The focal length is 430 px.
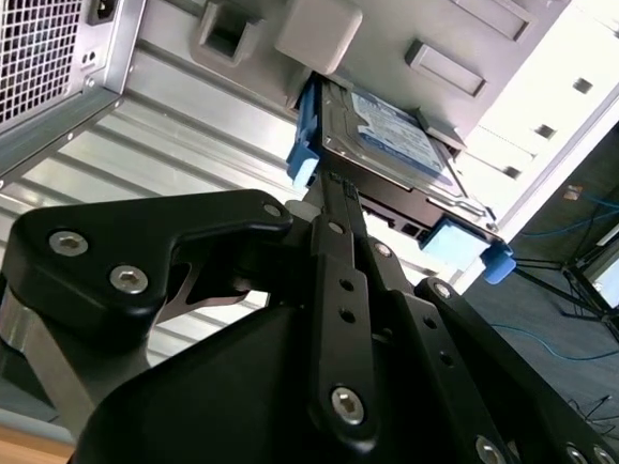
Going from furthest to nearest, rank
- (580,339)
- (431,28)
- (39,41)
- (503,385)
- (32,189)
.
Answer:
1. (580,339)
2. (32,189)
3. (431,28)
4. (39,41)
5. (503,385)

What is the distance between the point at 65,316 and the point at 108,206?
0.083 ft

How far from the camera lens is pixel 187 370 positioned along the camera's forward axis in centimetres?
6.6

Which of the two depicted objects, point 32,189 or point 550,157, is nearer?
point 550,157

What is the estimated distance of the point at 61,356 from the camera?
68 millimetres

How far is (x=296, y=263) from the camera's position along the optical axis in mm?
112

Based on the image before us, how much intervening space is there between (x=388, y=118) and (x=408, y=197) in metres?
0.097

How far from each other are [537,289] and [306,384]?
1.606m

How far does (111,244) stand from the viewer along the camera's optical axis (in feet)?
0.257

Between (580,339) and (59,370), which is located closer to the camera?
(59,370)

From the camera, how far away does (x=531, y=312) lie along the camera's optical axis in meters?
1.519

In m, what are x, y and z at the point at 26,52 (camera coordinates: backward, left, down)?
(-0.199, 0.137, -0.087)

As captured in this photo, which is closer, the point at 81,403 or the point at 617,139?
the point at 81,403

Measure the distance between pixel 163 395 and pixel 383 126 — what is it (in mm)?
217

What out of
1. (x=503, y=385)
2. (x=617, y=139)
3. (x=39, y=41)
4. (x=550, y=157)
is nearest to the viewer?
(x=503, y=385)

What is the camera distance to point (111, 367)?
7.0cm

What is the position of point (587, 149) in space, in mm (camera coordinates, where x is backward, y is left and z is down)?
(-341, -224, -67)

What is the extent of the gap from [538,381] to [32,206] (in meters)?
0.422

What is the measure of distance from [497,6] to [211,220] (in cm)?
27.1

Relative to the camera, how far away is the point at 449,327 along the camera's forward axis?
4.30 inches

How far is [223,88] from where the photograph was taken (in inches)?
12.61

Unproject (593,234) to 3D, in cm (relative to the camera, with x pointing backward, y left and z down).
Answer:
(-132.9, -88.8, 0.8)

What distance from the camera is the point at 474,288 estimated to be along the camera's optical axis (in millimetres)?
1469
